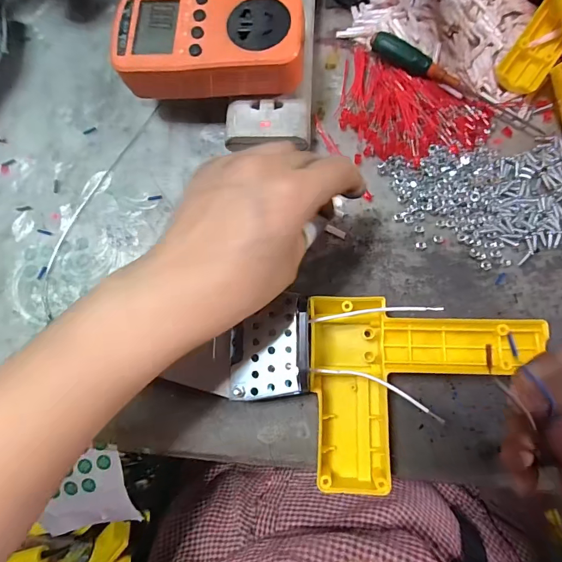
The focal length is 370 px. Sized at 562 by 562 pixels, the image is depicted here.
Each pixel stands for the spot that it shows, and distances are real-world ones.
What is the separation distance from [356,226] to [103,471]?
0.808 ft

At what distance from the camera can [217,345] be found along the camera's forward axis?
0.798 feet

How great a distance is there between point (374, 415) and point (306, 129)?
8.01 inches

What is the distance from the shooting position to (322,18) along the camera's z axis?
0.317m

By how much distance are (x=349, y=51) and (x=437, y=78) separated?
0.251ft

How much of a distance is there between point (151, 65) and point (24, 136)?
0.451 feet

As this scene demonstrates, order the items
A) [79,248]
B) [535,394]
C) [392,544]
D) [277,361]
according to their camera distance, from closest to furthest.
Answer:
1. [535,394]
2. [277,361]
3. [392,544]
4. [79,248]

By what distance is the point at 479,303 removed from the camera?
259 millimetres

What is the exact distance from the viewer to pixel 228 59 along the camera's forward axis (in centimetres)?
24.2

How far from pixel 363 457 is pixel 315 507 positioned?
0.407ft

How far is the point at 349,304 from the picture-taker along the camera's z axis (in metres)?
0.240

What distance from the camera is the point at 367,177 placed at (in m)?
0.286

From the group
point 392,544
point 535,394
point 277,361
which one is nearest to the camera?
point 535,394

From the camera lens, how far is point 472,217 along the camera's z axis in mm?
268

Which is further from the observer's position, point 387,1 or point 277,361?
point 387,1

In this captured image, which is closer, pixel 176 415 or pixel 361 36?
pixel 176 415

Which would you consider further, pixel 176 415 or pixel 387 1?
pixel 387 1

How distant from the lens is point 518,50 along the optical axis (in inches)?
10.68

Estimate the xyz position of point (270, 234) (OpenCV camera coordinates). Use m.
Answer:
(-0.004, -0.021, 0.166)

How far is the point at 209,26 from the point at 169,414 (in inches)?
10.16

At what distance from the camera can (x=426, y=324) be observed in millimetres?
237

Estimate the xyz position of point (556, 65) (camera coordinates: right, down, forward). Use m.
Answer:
(0.205, -0.160, 0.265)

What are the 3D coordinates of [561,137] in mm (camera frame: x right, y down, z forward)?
(218, -111, 278)
